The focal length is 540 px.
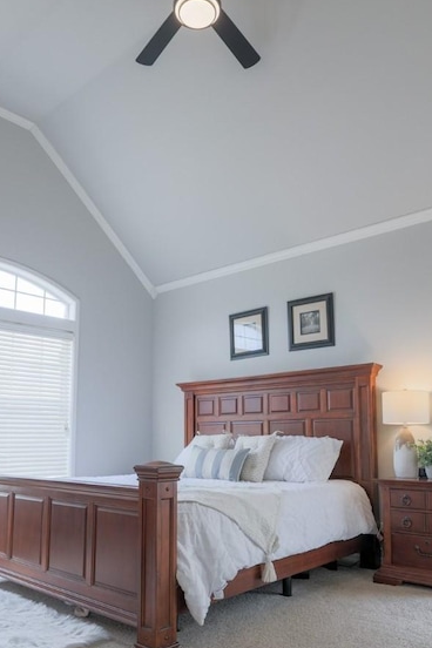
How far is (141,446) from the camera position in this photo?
6.21 m

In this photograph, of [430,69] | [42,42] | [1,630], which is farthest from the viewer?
[42,42]

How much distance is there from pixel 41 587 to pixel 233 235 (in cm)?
376

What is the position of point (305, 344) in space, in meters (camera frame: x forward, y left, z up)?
(5.12, -0.86, -0.22)

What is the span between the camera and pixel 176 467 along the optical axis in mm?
2478

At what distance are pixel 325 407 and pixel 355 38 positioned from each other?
2800mm

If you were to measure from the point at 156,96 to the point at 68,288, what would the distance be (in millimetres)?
2102

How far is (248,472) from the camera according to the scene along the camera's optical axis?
13.8 ft

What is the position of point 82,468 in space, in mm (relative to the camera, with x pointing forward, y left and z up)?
(5556, 1414, -1558)

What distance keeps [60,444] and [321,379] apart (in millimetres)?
2761

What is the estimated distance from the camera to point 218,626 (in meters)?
2.80

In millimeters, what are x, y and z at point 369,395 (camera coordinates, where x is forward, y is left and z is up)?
(4452, -1285, -614)

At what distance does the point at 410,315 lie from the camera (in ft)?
14.7

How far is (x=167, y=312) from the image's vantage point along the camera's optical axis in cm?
654

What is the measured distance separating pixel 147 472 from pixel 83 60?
12.5 feet

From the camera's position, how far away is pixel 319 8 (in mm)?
3884

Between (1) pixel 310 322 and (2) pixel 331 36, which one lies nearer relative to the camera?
(2) pixel 331 36

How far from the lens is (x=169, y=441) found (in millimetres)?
6181

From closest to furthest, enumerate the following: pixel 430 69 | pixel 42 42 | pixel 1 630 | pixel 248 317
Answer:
pixel 1 630 < pixel 430 69 < pixel 42 42 < pixel 248 317

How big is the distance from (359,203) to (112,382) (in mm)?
3220

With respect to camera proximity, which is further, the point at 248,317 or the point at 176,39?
the point at 248,317

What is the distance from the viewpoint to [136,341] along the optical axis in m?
6.43
